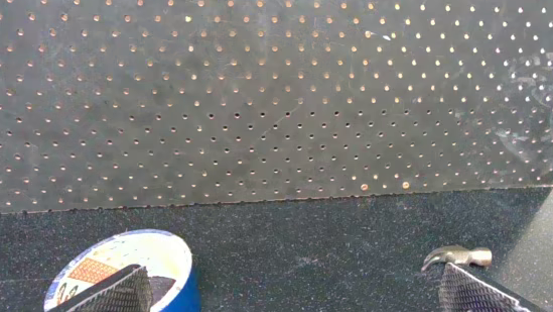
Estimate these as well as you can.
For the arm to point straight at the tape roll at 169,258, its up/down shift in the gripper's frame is 12 cm down.
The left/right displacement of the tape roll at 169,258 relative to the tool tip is 11 cm to the left.
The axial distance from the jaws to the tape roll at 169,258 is 13 cm.
